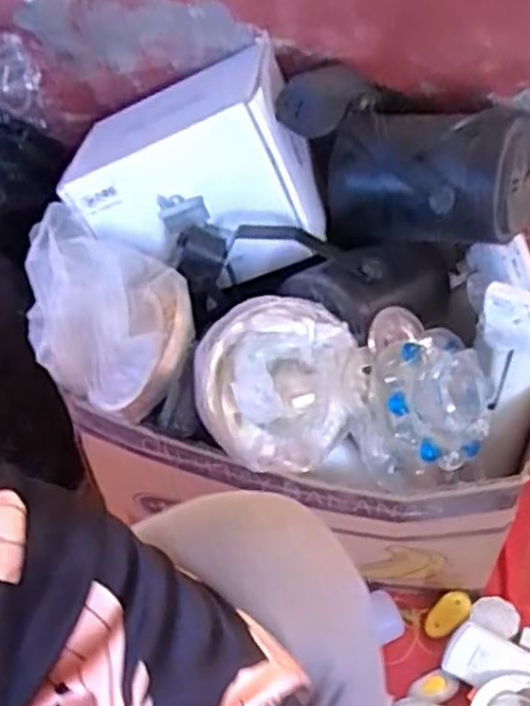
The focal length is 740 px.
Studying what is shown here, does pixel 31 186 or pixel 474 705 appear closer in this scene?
pixel 474 705

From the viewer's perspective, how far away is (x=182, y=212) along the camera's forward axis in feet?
2.330

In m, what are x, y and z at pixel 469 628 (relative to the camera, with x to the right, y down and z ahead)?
(0.217, 0.292, 0.731)

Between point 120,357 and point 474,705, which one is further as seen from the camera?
point 474,705

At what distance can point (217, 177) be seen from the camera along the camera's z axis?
0.691 meters

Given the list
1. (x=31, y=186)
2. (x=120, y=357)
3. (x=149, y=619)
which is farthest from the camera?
(x=31, y=186)

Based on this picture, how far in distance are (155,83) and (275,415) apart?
396 millimetres

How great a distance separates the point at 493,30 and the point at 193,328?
1.105ft

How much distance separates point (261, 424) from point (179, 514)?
22.3 cm

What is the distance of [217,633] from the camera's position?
29.9 cm

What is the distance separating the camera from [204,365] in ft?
2.037

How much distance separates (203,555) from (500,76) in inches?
20.75

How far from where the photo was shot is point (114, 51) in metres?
0.811

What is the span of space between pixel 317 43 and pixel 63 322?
32.6cm

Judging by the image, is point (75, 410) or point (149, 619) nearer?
point (149, 619)

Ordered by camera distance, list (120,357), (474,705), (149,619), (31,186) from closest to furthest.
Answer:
(149,619) < (120,357) < (474,705) < (31,186)

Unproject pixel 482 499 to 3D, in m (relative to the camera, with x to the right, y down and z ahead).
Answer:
(0.186, 0.129, 0.618)

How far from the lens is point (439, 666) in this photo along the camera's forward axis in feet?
2.405

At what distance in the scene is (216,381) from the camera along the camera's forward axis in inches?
24.55

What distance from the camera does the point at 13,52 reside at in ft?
2.640

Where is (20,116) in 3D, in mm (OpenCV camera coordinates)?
(-240, -216, 818)

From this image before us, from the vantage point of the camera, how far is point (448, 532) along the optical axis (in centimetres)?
66.1

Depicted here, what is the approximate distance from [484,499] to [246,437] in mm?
212
